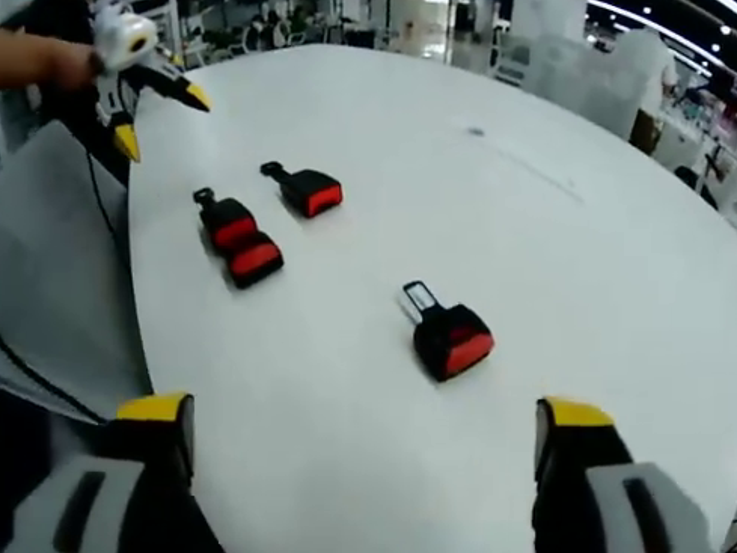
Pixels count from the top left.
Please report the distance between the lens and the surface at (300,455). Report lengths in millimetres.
approximately 186 millimetres
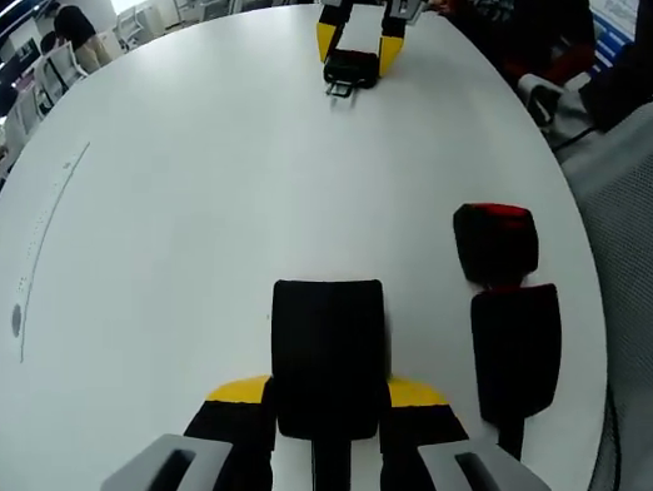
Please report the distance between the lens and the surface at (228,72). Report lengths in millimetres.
approximately 254 millimetres
